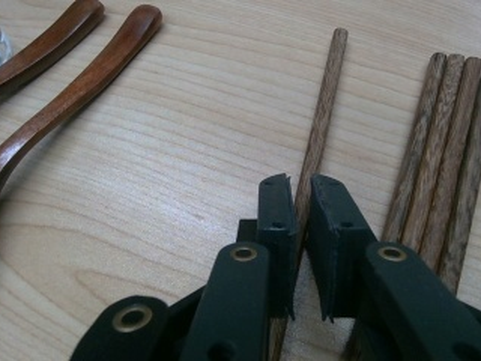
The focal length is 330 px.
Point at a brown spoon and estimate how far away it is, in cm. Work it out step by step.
Position in the image: (8, 72)
Edges: (19, 53), (36, 75)
Apparent span = sqrt((36 - 19)^2 + (75 - 53)^2) = 28 px
Real span: about 1.3 cm
Depth = focal length * real span / apparent span = 330 * 1.3 / 28 = 15.3 cm
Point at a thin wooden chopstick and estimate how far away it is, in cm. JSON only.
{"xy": [460, 118], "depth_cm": 12.7}
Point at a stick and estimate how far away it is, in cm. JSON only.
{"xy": [454, 250], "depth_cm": 10.4}
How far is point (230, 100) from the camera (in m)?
0.143
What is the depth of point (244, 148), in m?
0.131
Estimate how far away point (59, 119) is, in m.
0.131
